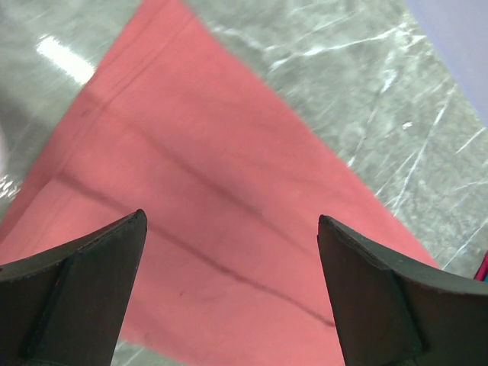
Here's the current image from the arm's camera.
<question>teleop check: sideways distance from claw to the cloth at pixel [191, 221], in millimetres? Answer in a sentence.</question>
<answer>The sideways correction needed to align the end effector with the cloth at pixel [191, 221] is 45 millimetres to the left.</answer>
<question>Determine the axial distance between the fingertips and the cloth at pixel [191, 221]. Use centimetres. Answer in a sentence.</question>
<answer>In the gripper's forward direction, the gap from the tips to the cloth at pixel [191, 221] measures 7.5 centimetres.</answer>
